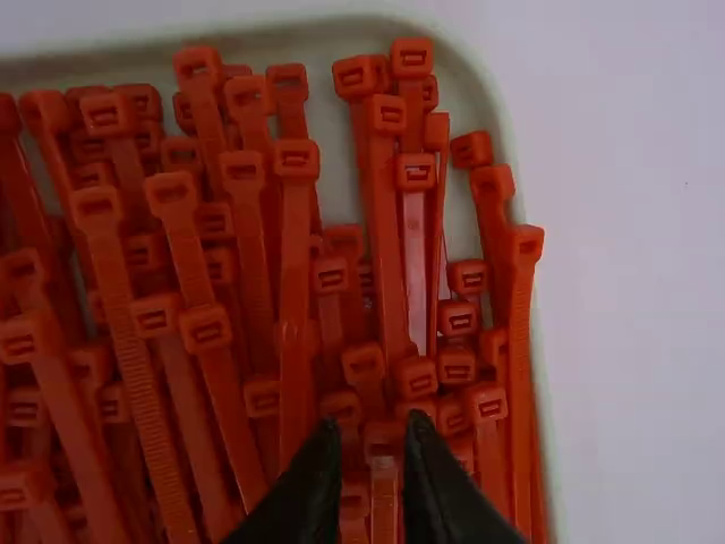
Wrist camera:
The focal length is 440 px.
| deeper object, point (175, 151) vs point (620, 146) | point (620, 146) |
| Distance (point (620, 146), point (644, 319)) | 5.1 centimetres |
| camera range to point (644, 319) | 13.0 centimetres |
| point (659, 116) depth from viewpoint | 12.6 centimetres |
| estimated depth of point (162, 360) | 9.4 centimetres |
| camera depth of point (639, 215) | 12.7 centimetres |
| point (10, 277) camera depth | 9.1 centimetres |
